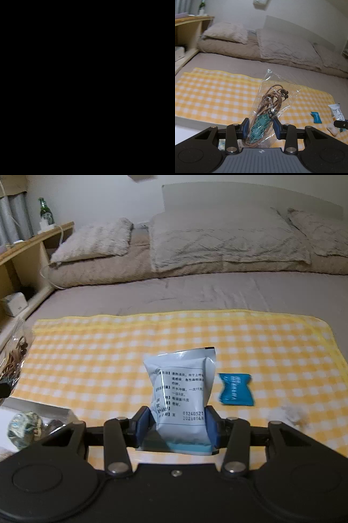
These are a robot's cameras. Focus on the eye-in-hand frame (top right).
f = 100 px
### i need the depth for the surface at (256,67)
I need it in cm.
71.5 cm

### Would you say the yellow checked cloth at (214,95) lies more than 99 cm from where the camera is? True or false?
False

### What's the depth of the surface at (183,119) in this frame (cm)?
22.0 cm

